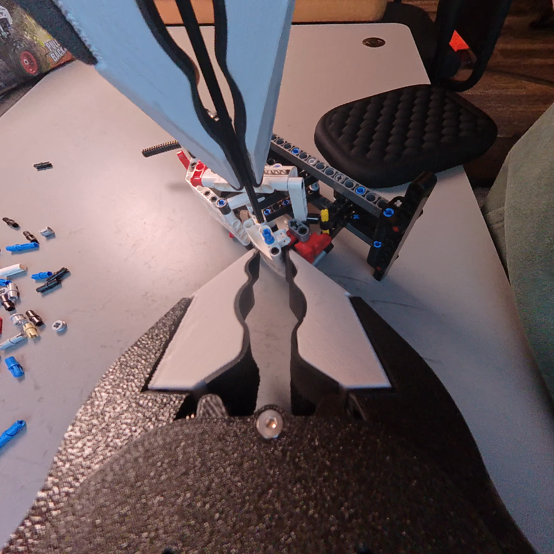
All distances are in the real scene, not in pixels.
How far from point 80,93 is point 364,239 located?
0.459 metres

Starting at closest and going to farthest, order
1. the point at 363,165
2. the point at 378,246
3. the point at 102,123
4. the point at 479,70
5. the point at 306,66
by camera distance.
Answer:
the point at 378,246 → the point at 363,165 → the point at 102,123 → the point at 306,66 → the point at 479,70

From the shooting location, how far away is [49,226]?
0.739 feet

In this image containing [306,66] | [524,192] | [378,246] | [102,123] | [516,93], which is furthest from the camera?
[516,93]

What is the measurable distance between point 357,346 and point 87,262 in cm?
23.5

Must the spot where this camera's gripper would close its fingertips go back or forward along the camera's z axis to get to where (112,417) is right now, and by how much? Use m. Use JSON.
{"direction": "back", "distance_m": 0.096}

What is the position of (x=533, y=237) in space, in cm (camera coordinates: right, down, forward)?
(17.1, -2.6, 15.5)

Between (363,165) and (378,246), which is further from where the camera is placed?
(363,165)

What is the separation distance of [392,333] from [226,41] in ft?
0.349

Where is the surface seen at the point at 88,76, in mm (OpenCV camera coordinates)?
(-294, -312, 362)

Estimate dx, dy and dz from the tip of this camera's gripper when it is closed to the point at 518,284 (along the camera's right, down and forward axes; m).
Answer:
(0.171, 0.020, 0.012)

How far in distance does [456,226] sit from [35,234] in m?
0.389

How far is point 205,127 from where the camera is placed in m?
0.087

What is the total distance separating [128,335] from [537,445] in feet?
0.885

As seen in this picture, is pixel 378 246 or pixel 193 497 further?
pixel 378 246

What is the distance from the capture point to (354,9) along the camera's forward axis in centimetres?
40.3

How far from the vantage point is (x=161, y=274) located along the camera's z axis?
0.197m

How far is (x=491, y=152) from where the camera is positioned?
0.334 meters

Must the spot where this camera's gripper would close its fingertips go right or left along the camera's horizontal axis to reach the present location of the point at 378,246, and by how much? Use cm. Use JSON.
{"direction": "right", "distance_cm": 6.3}

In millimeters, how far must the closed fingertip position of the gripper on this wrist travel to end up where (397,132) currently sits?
203

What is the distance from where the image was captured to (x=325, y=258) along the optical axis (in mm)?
198

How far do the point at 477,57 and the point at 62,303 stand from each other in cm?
129.5

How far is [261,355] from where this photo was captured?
164 millimetres

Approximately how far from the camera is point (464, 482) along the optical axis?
0.154 ft

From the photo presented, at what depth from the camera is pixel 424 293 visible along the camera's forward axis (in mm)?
180

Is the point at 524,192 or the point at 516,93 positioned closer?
the point at 524,192

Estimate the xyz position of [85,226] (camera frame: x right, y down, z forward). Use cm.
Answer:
(-18.4, -4.8, 22.3)
